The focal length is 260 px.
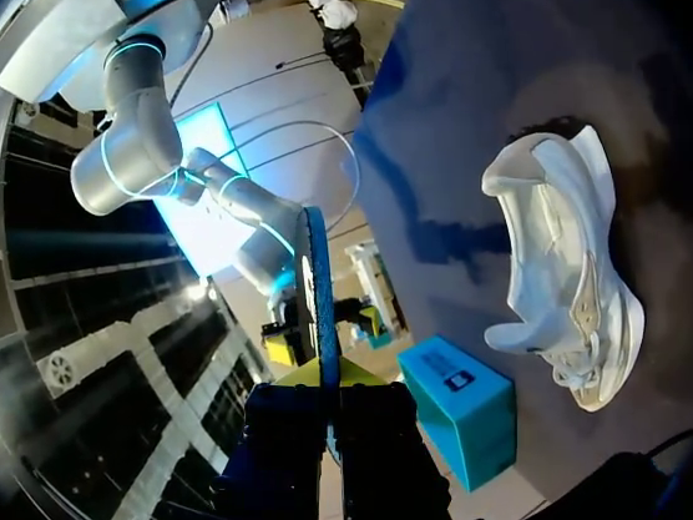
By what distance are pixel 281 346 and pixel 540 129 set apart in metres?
0.335

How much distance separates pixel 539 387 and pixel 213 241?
1813mm

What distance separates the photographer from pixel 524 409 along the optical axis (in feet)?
1.198

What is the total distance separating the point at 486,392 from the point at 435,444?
36.8cm

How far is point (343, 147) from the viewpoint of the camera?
211.1cm

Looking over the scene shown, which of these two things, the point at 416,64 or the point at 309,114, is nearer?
the point at 416,64

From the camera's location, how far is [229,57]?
1.713 m

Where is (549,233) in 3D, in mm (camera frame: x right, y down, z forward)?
(191, -24, 193)

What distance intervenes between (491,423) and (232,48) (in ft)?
9.679

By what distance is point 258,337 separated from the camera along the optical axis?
2381 millimetres

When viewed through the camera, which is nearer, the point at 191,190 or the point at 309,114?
the point at 191,190

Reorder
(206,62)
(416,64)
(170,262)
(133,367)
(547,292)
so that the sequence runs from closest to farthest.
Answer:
1. (547,292)
2. (416,64)
3. (206,62)
4. (133,367)
5. (170,262)

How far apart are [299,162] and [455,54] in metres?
1.984

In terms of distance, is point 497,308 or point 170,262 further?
point 170,262

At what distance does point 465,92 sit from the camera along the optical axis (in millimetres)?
259

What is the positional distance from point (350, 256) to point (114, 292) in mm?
4097

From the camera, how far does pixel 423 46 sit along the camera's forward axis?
270mm

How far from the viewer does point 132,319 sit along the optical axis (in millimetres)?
3370

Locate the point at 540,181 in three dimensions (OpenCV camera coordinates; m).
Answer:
(0.129, -0.051, 0.134)

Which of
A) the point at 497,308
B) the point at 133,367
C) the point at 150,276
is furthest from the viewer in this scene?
the point at 150,276

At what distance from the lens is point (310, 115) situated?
2013mm

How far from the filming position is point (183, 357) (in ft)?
14.100

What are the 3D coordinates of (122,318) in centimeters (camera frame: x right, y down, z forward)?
(-371.8, 100.6, 314.8)
